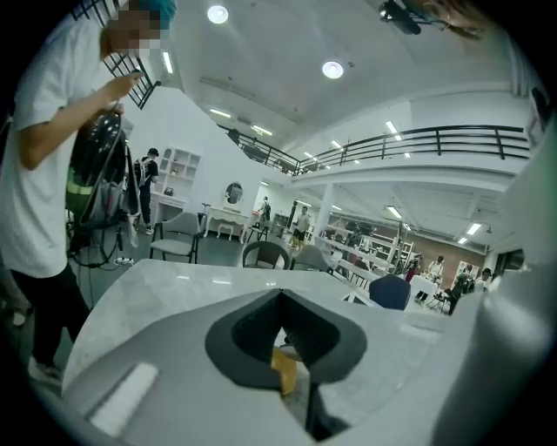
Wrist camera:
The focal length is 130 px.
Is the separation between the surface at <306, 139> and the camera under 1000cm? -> yes
